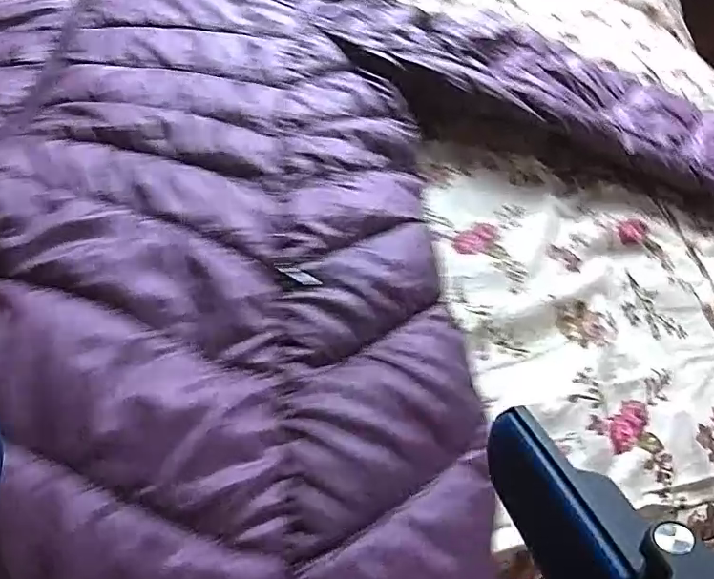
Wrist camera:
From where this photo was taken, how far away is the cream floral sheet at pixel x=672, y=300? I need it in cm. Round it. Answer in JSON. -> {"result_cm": 30}
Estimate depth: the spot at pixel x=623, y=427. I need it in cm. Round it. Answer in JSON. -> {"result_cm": 25}
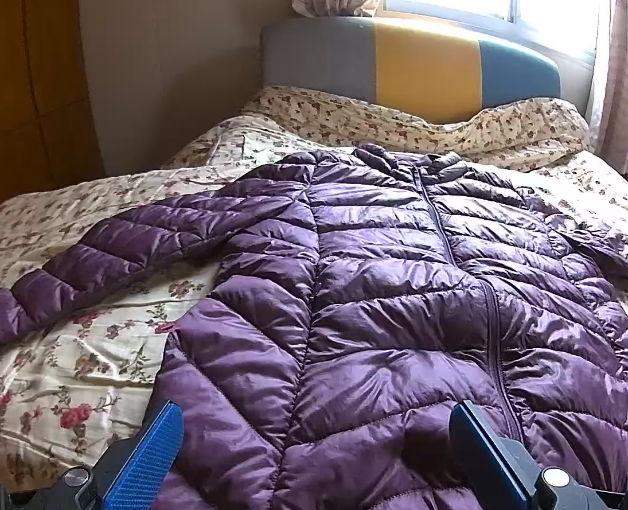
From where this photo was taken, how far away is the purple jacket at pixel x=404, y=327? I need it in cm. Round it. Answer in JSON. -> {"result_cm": 23}
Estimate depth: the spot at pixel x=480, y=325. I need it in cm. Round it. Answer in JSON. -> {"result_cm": 23}
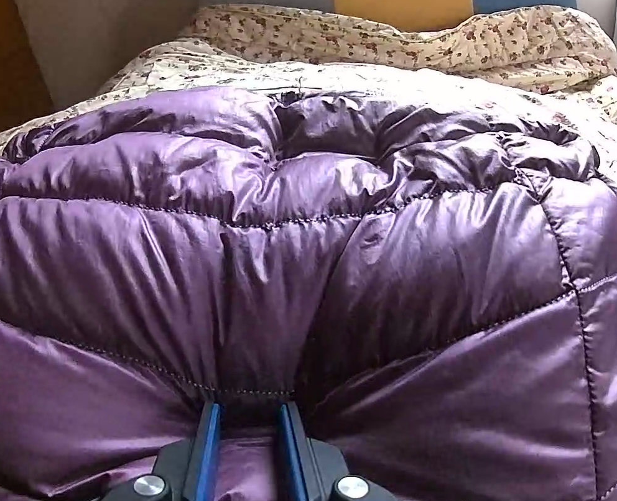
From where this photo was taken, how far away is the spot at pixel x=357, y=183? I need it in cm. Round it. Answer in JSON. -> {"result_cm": 14}
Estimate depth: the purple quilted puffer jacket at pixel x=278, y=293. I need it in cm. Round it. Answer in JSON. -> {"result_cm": 12}
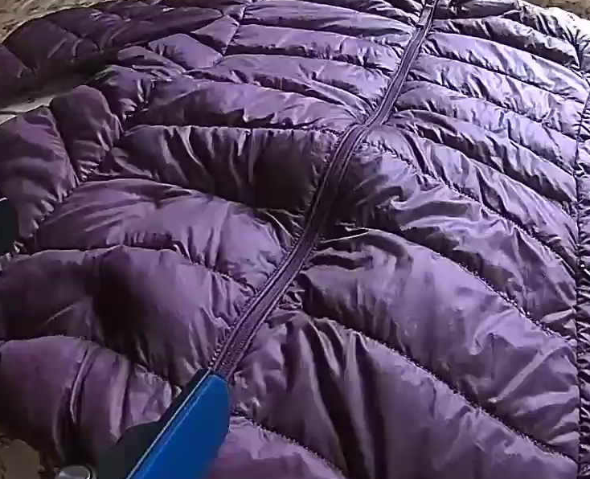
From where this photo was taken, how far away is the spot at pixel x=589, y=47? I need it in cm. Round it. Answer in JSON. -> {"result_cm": 41}
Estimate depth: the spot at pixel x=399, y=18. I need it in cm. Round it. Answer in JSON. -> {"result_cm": 47}
